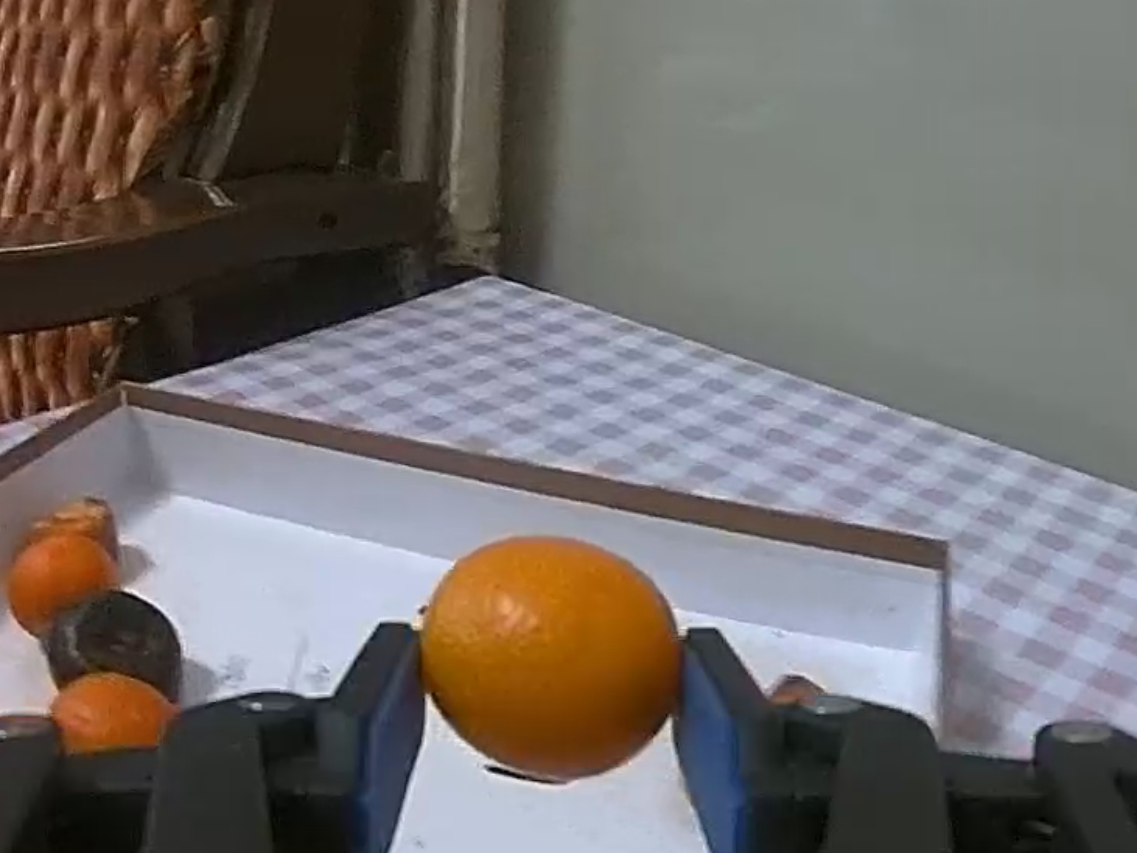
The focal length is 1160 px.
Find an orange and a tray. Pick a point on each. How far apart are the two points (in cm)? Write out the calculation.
Orange: pixel (548, 640), depth ≈ 13.3 cm
Tray: pixel (271, 534), depth ≈ 44.0 cm
Offset across the image ≈ 11.2 cm
Depth offset = 44.0 - 13.3 = 30.7 cm
Distance = sqrt(offset across the image^2 + depth offset^2) = sqrt(11.2^2 + 30.7^2) = 32.7 cm
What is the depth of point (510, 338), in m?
0.681
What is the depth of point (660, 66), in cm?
71.6
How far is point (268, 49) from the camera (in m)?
0.700
